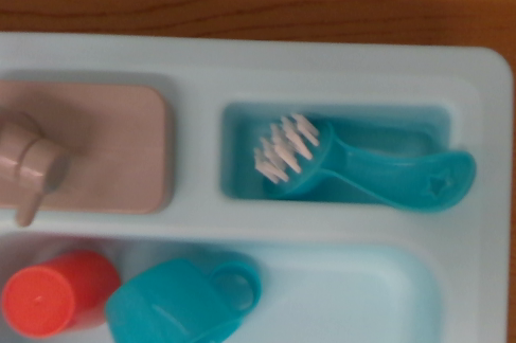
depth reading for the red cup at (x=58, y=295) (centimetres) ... 27.6
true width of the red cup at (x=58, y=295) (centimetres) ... 3.2
